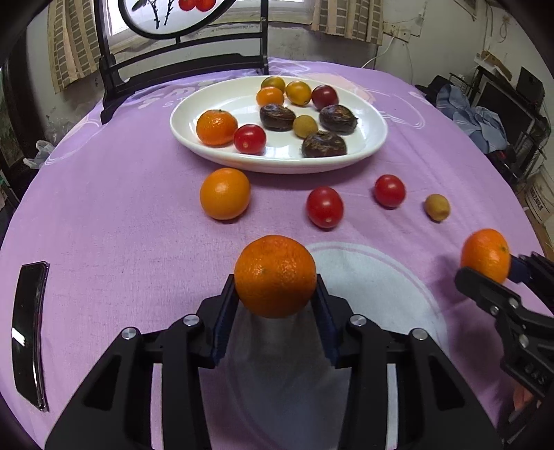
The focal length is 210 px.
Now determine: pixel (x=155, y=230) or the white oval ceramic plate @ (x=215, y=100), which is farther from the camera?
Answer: the white oval ceramic plate @ (x=215, y=100)
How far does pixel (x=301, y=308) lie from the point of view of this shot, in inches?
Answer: ~4.1in
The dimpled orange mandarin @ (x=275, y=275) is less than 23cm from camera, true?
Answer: yes
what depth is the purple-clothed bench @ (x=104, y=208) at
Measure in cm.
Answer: ~16.4cm
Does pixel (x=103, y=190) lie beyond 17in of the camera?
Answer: no
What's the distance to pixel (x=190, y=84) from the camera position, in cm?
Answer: ~34.4cm
